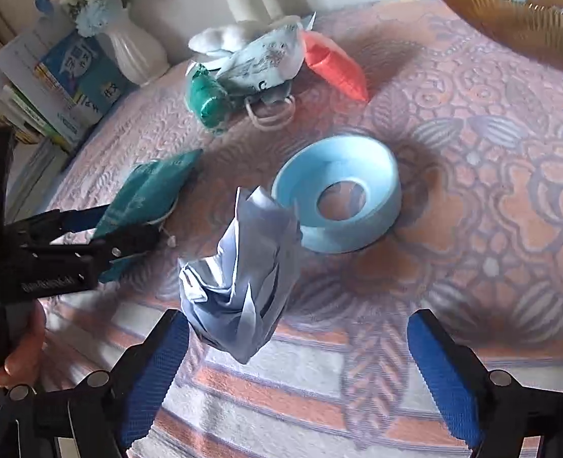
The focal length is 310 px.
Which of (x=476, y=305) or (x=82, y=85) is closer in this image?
(x=476, y=305)

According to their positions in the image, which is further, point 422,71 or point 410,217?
point 422,71

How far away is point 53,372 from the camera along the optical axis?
0.19 m

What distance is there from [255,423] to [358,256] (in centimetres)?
8.9

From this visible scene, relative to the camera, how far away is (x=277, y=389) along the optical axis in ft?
0.40

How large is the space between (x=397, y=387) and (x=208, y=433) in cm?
8.7

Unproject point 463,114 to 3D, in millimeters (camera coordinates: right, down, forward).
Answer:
(112, -71, 162)

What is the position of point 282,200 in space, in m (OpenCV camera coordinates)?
(0.001, -0.015, 0.166)

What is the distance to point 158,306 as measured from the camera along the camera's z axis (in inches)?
6.94

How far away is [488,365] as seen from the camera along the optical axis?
0.09 meters

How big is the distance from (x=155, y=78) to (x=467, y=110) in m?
0.55

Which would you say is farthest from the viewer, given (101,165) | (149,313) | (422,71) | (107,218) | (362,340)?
(101,165)

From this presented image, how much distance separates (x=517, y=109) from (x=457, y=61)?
7.5 centimetres

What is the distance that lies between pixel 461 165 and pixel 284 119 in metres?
0.14

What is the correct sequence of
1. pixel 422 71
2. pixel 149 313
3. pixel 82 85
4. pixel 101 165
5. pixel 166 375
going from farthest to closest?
pixel 82 85 → pixel 101 165 → pixel 422 71 → pixel 149 313 → pixel 166 375

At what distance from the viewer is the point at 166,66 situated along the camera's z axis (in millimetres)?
526

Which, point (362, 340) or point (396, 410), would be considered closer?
point (396, 410)

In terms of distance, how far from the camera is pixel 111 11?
0.38 metres

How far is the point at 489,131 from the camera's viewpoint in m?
0.15

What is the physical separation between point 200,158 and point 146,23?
460 mm

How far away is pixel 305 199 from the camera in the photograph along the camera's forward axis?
17.3 centimetres

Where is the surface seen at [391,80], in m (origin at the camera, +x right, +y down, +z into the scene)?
(0.083, -0.114, 0.209)

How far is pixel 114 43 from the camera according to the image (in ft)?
1.49
